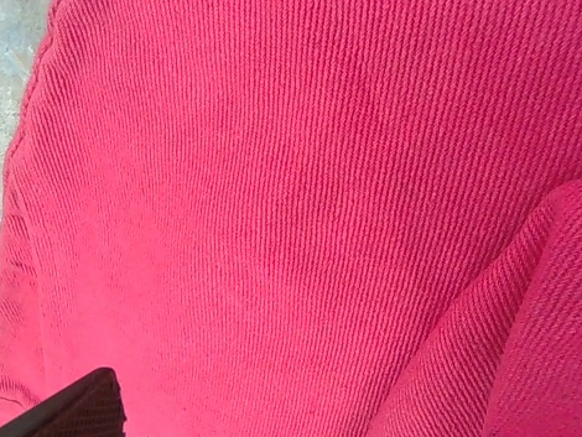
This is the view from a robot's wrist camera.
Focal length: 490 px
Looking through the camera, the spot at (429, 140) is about 10.0 centimeters away.
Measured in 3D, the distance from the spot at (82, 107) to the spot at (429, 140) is 10.2 centimeters.
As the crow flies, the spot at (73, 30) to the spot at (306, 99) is 6.9 centimeters.
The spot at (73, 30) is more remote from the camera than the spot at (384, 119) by 3.0 centimeters.
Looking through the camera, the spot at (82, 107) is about 14.5 centimeters away.
